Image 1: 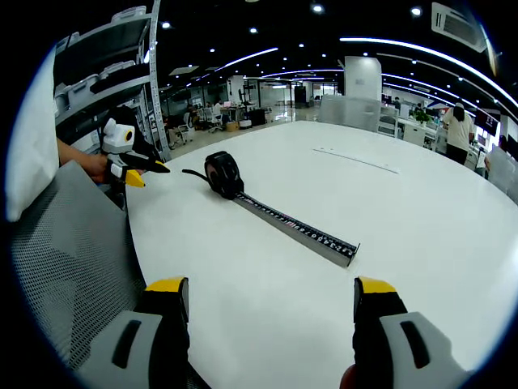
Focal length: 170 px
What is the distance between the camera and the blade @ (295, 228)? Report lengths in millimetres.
243 millimetres
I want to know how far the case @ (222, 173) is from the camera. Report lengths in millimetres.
314 millimetres
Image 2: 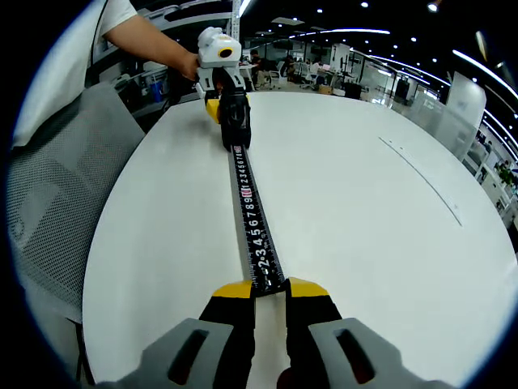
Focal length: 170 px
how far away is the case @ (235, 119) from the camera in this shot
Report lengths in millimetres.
226 millimetres
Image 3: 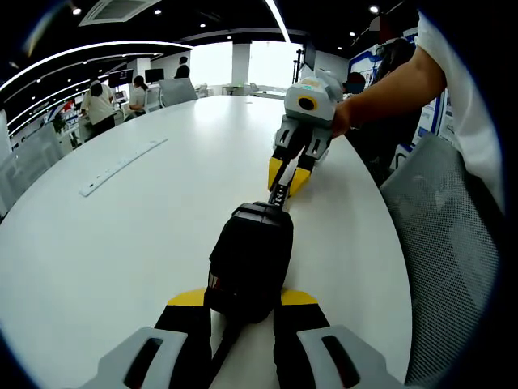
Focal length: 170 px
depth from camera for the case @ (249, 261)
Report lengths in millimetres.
88 millimetres
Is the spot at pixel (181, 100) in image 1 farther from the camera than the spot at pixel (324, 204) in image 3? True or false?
True
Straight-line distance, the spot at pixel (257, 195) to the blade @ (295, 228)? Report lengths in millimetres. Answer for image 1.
129 millimetres
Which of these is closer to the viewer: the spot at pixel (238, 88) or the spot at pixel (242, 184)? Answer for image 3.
The spot at pixel (242, 184)
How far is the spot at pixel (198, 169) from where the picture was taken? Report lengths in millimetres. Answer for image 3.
312 millimetres
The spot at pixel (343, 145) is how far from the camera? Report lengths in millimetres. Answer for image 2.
299 millimetres
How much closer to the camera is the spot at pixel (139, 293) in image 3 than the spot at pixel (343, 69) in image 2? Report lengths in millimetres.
3645 millimetres
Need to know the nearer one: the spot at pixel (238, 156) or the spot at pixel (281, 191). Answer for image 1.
The spot at pixel (281, 191)
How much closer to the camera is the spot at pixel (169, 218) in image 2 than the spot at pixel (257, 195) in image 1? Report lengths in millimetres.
175 millimetres
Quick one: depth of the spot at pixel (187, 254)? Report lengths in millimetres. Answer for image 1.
225 millimetres
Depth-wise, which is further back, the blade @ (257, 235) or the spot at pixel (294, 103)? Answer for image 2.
The spot at pixel (294, 103)
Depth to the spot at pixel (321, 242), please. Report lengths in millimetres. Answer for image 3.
198 millimetres
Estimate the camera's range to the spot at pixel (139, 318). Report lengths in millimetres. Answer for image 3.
112 millimetres
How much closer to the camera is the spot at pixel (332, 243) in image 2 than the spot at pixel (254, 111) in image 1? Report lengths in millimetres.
4400 millimetres
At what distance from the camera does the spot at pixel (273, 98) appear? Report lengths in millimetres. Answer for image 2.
525 millimetres
